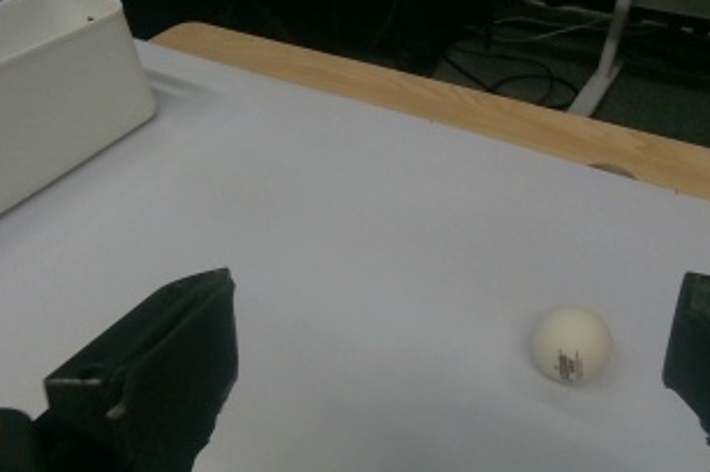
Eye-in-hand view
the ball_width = 39 mm.
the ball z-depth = 247 mm.
